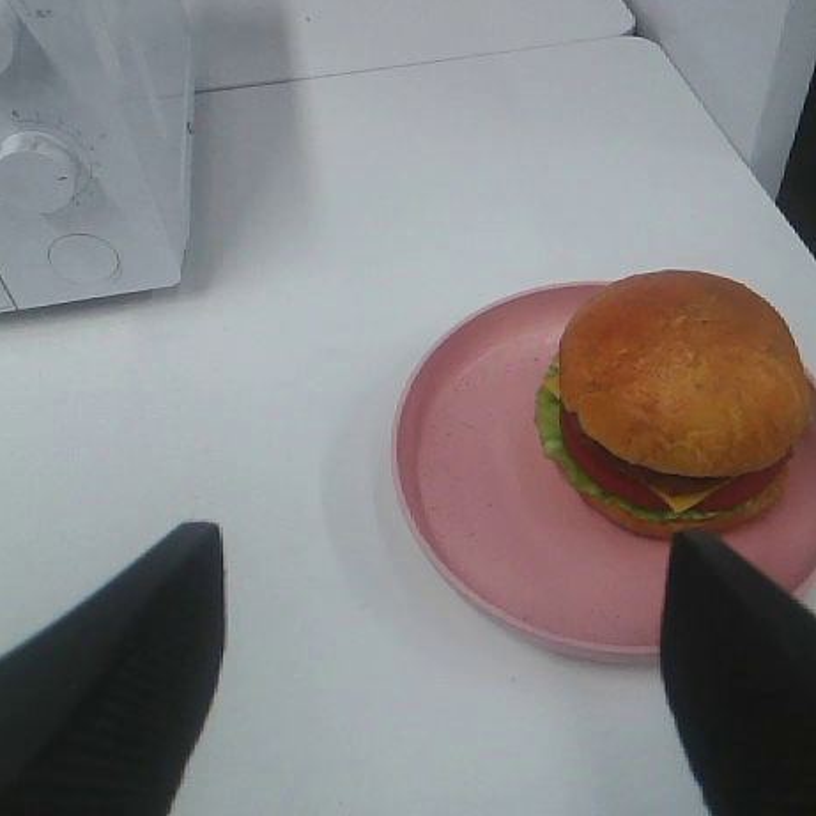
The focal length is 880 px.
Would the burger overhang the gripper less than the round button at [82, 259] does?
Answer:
No.
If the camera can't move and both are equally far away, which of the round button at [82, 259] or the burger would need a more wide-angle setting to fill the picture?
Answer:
The burger.
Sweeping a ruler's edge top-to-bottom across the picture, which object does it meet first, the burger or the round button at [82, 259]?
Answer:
The round button.
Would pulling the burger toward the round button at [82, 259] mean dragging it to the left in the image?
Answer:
Yes.
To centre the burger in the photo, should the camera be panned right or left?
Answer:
Right.
